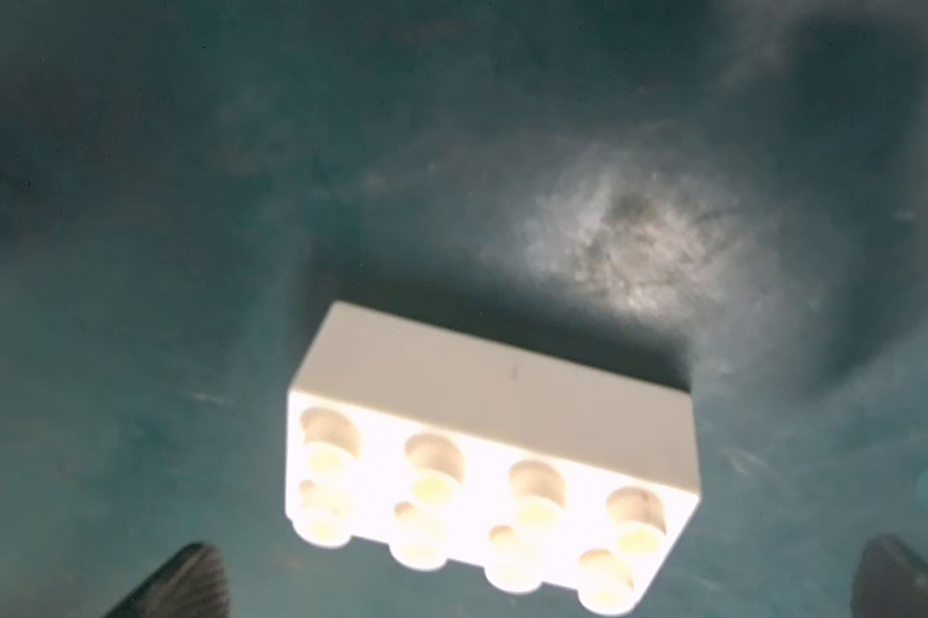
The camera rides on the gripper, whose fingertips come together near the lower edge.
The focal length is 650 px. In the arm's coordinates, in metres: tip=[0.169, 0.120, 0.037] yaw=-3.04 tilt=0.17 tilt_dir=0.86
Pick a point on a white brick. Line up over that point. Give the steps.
White brick: at (488, 458)
Where the gripper would land: (531, 524)
Error right in the picture ≈ -0.007 m
Error up in the picture ≈ 0.011 m
Picture right, in the arm's axes = (cos(yaw), sin(yaw)) = (cos(-3.04), sin(-3.04)) = (-0.995, -0.101)
Picture up, in the arm's axes = (-sin(yaw), cos(yaw)) = (0.101, -0.995)
Move = error right · picture right + error up · picture up = -0.007 · (-0.995, -0.101) + 0.011 · (0.101, -0.995) = (0.008, -0.010) m
New position = tip + move = (0.169, 0.120) + (0.008, -0.010) = (0.177, 0.110) m
Distance to move = √(0.008² + (-0.010)²) = 0.013 m
Lined up to begin with (within 0.02 m)? 0.013 < 0.02, so yes
